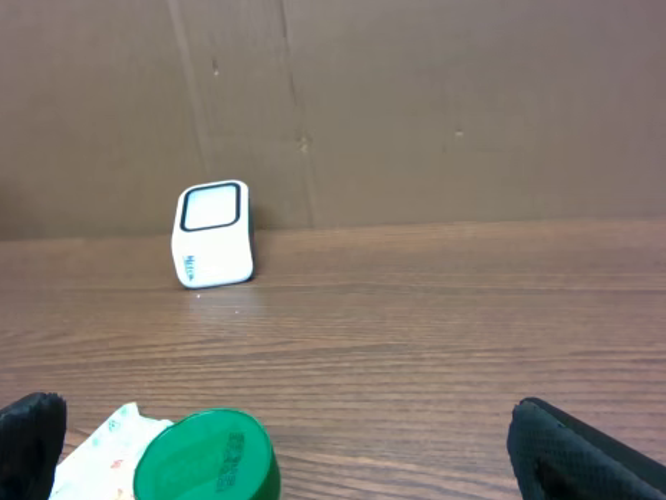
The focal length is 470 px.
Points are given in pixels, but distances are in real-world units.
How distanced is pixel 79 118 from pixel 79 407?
0.464 m

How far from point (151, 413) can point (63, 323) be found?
21.4 cm

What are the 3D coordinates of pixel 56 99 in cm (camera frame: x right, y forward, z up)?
(-40.9, 64.9, 22.2)

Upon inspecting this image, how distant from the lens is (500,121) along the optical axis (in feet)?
1.814

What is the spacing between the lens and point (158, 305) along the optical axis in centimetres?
50.9

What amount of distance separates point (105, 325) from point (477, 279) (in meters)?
0.394

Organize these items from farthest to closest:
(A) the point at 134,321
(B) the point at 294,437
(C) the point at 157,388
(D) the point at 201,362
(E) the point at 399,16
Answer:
(E) the point at 399,16 → (A) the point at 134,321 → (D) the point at 201,362 → (C) the point at 157,388 → (B) the point at 294,437

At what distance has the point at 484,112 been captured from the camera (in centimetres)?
55.2

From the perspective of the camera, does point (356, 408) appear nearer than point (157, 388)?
Yes

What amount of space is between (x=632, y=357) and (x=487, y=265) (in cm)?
16.9

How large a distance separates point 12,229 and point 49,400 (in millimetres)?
868

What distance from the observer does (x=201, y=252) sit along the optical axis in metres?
0.511

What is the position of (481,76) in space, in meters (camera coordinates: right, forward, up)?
(0.164, 0.535, 0.193)

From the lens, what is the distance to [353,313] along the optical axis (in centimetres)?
45.5

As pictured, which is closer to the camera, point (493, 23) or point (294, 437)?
point (294, 437)

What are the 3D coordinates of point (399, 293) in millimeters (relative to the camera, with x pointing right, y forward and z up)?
(66, 479, -44)

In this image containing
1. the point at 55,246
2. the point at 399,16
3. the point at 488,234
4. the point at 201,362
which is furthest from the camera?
the point at 55,246

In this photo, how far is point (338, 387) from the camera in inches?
14.43

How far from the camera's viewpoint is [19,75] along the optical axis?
64.3 centimetres

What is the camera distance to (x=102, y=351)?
439 millimetres

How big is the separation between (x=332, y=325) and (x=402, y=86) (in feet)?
0.975

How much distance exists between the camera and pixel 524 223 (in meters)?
0.592

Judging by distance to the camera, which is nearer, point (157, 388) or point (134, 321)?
point (157, 388)
